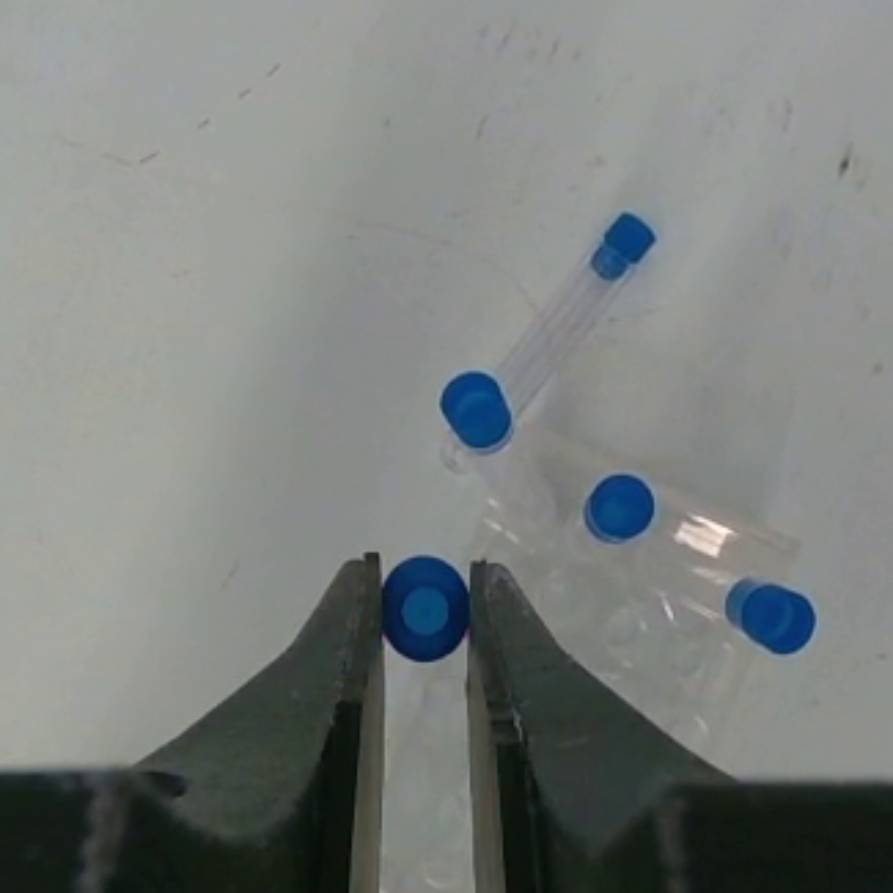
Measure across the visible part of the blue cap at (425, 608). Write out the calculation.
Actual span ≈ 1.4 cm
Opposite edges: (425, 556), (425, 660)
Span in the image = 660 - 556 = 104 px
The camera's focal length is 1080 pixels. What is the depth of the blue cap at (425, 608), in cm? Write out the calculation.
Depth = focal length · actual span / span in the image = 1080 · 1.4 / 104 = 14.5 cm
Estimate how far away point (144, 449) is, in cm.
30.7
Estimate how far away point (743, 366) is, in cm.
30.3
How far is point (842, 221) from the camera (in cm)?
30.8
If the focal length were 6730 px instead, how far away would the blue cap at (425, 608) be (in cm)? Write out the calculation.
Depth = focal length · actual span / span in the image = 6730 · 1.4 / 104 = 90.6 cm
